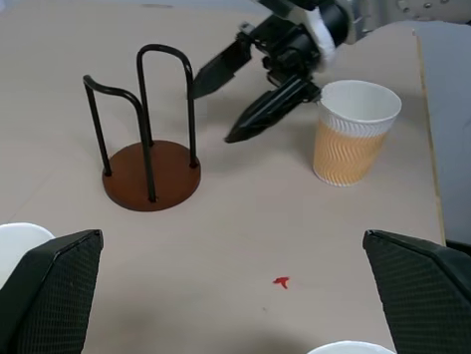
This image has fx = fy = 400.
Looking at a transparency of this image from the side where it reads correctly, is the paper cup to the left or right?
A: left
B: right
B: right
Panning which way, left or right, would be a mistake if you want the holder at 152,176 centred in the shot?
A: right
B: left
A: right
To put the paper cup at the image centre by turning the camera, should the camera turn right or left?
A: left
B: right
B: right
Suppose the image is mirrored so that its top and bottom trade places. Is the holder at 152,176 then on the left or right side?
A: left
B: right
A: left
